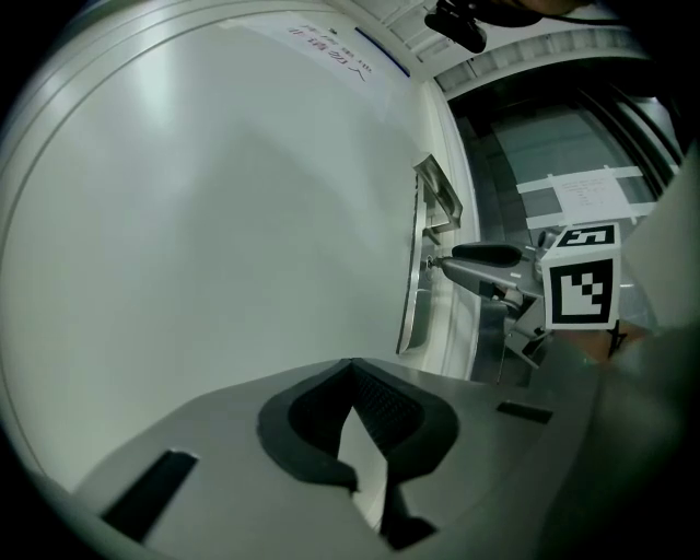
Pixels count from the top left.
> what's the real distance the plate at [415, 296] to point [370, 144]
21.7 centimetres
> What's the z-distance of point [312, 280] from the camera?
13.4 centimetres
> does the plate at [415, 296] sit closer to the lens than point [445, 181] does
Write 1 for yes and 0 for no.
0
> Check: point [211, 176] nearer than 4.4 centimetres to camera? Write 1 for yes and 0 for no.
0
